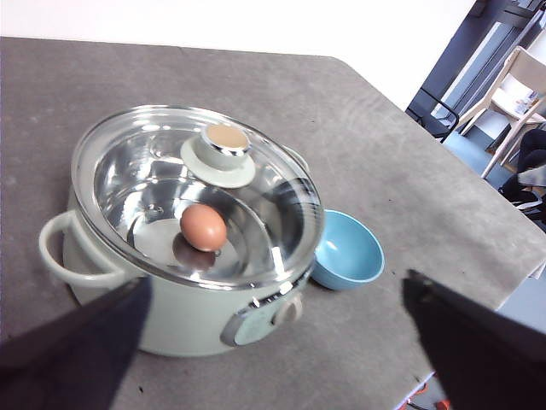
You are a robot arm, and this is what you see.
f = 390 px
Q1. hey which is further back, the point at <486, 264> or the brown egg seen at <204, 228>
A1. The point at <486, 264>.

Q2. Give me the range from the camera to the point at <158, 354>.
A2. 352 mm.

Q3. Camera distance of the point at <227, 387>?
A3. 381 mm.

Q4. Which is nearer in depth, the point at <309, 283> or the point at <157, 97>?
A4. The point at <309, 283>.

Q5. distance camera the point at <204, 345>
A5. 345 mm.

